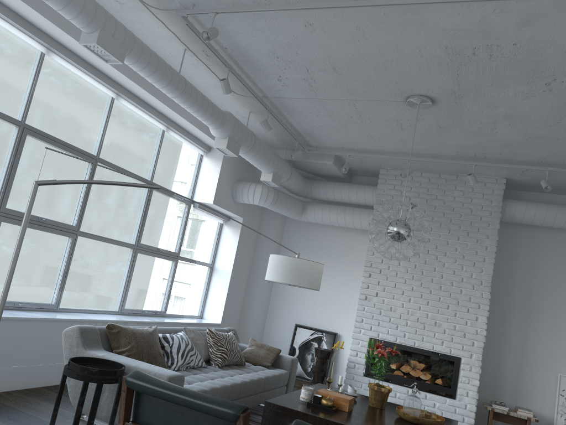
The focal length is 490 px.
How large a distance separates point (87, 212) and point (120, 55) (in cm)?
1913

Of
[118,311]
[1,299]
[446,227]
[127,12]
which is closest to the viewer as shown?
[1,299]

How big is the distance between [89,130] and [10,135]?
4295 millimetres

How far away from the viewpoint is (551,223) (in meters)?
6.27

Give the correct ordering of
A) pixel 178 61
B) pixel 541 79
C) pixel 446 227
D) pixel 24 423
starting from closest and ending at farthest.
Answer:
1. pixel 24 423
2. pixel 541 79
3. pixel 178 61
4. pixel 446 227

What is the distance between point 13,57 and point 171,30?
17.0 m

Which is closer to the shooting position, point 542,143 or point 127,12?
point 127,12

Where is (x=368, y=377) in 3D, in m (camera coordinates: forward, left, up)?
(6.49, -1.14, -2.18)

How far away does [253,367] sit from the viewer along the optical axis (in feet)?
16.5

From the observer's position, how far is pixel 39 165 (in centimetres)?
1916

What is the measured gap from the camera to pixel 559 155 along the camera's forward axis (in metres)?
5.32

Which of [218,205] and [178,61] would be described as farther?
[218,205]

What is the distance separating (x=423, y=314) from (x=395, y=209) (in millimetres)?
2648

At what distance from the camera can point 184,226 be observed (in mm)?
6544

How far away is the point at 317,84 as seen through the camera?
4.77 m

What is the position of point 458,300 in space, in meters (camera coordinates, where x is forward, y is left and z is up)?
(6.31, -2.26, -1.13)

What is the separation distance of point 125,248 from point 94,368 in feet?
71.6

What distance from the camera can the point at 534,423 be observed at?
621 cm

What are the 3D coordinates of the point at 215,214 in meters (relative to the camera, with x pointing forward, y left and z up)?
(7.05, 0.97, -0.03)

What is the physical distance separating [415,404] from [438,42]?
2829 mm

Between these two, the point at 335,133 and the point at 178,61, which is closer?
the point at 178,61

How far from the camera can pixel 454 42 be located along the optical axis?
361 cm

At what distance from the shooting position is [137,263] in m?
23.6
